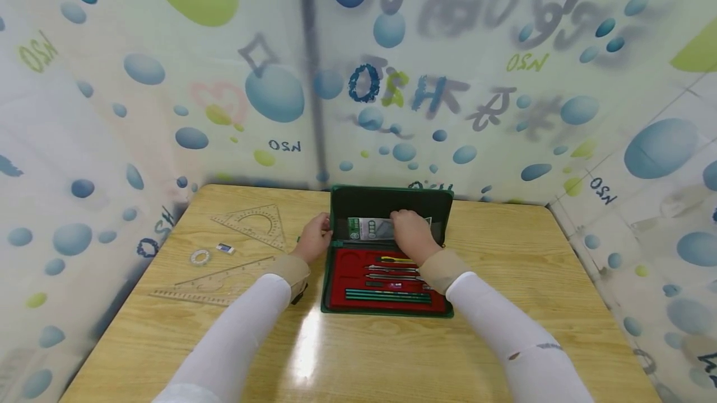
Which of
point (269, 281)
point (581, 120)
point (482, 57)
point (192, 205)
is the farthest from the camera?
point (192, 205)

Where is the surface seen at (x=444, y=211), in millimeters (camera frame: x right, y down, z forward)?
(183, 28, 605)

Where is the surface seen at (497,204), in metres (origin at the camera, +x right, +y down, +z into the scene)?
(0.386, 0.011, 0.772)

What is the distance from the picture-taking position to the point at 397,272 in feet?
1.93

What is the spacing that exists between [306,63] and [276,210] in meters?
0.39

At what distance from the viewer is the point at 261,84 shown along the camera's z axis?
526 millimetres

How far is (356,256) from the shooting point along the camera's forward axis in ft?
1.99

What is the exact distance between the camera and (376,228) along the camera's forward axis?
0.62 m

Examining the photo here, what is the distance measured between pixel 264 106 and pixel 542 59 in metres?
0.56

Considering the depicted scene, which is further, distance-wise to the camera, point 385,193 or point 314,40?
point 385,193

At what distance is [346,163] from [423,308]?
425 mm

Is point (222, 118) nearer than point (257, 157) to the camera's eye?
Yes

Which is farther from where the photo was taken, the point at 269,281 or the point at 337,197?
the point at 337,197

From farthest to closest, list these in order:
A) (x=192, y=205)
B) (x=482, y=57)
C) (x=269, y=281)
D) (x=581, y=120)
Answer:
(x=192, y=205) → (x=581, y=120) → (x=482, y=57) → (x=269, y=281)

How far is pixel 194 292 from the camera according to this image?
53.6cm

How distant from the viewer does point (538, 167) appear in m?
0.63

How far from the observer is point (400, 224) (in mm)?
522

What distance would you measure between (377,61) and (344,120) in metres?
0.16

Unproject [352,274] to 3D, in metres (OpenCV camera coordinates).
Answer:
(-0.026, 0.177, 0.579)

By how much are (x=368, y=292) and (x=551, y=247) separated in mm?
492

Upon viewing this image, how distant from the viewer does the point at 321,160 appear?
0.68 metres

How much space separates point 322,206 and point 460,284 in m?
0.43

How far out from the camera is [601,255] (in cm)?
60.4
